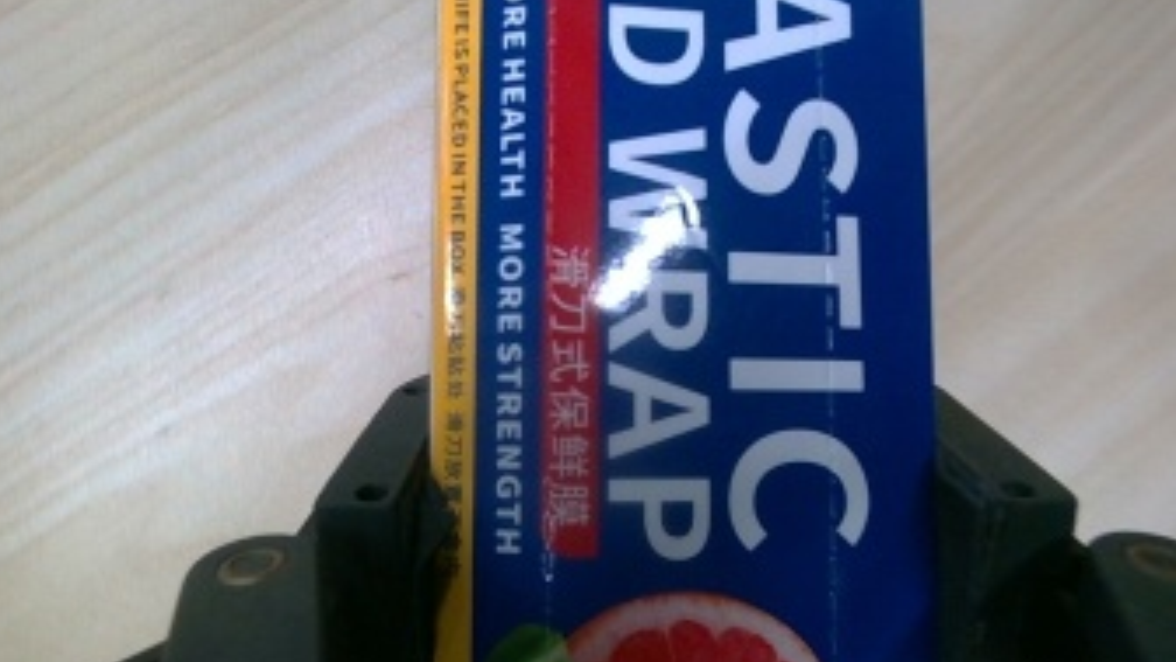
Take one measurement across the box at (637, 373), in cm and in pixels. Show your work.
True size ≈ 5.3 cm
Edge pixels: (435, 373), (929, 373)
Size in pixels = 929 - 435 = 494 px
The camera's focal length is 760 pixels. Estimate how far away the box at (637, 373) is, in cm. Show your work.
Depth = focal length × true size / size in pixels = 760 × 5.3 / 494 = 8.2 cm
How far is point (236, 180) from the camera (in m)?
0.151
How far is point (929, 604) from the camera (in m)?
0.080
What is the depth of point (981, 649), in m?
0.076
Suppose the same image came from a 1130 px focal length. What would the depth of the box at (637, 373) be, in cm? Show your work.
Depth = focal length × true size / size in pixels = 1130 × 5.3 / 494 = 12.1 cm
